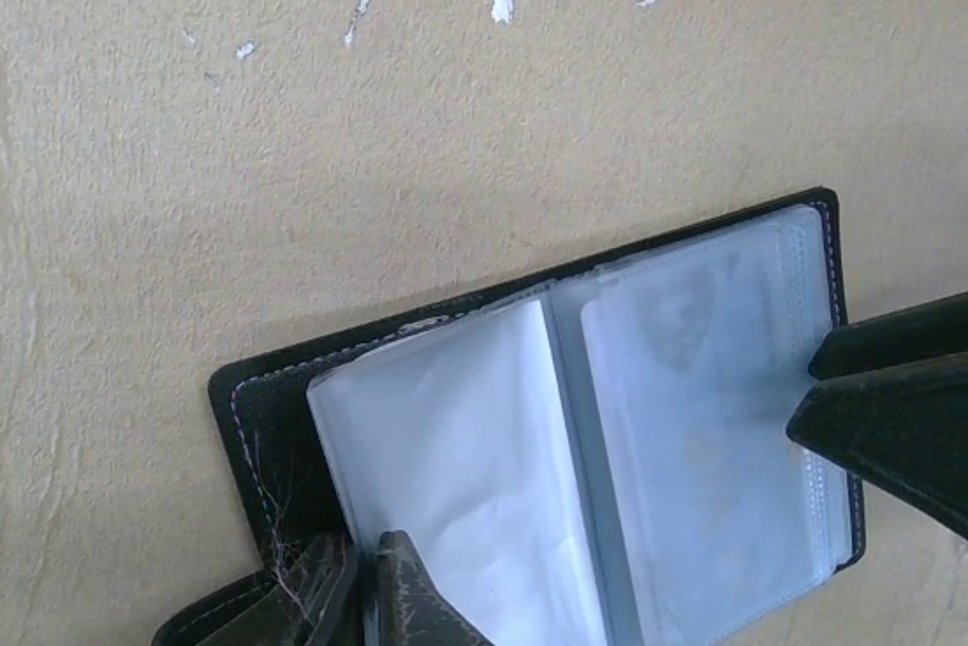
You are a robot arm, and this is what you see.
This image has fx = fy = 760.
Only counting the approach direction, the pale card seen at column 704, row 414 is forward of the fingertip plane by 35 mm.
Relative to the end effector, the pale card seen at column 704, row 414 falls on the right.
